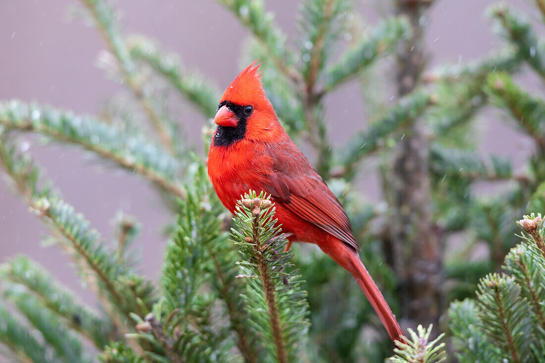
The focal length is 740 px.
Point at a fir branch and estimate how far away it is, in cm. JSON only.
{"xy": [82, 244], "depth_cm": 50.1}
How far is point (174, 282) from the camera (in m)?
0.480
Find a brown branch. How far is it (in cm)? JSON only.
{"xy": [268, 288], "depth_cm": 44.7}
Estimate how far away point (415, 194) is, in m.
0.641
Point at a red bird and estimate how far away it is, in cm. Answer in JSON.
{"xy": [284, 181], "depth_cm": 54.7}
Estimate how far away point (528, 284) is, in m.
0.430
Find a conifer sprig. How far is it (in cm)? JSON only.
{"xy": [269, 281], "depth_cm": 44.5}
